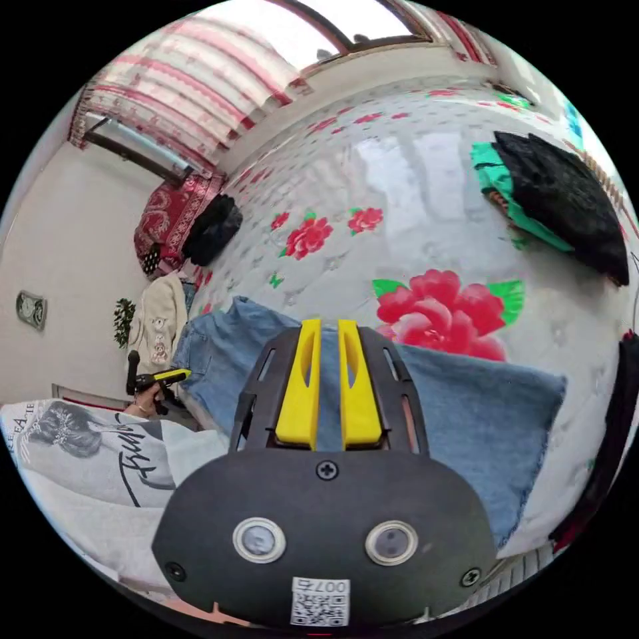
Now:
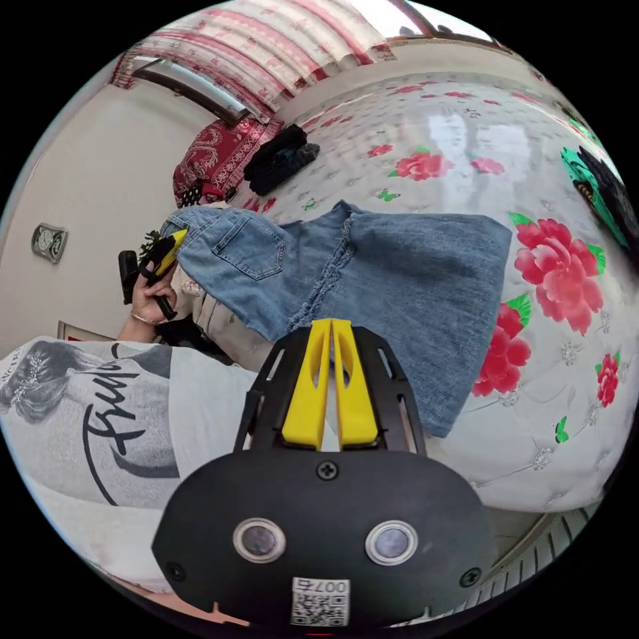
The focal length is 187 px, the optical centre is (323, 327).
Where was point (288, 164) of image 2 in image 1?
[216, 239]
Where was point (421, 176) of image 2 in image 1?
[301, 253]
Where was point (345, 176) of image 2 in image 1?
[253, 255]
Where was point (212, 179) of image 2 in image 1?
[166, 242]
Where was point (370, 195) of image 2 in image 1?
[265, 280]
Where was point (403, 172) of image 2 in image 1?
[290, 250]
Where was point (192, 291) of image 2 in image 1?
[159, 363]
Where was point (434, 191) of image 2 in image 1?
[308, 271]
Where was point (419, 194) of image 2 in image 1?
[297, 276]
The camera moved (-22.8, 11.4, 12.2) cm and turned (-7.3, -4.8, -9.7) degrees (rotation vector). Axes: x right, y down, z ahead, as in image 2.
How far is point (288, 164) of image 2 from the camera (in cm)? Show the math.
Same point in image 1: (216, 239)
Lens distortion: too large to triangulate
Depth by eye ≈ 64.9 cm
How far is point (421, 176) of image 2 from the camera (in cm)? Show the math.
Same point in image 1: (301, 253)
Lens distortion: too large to triangulate
Depth by eye ≈ 34.6 cm
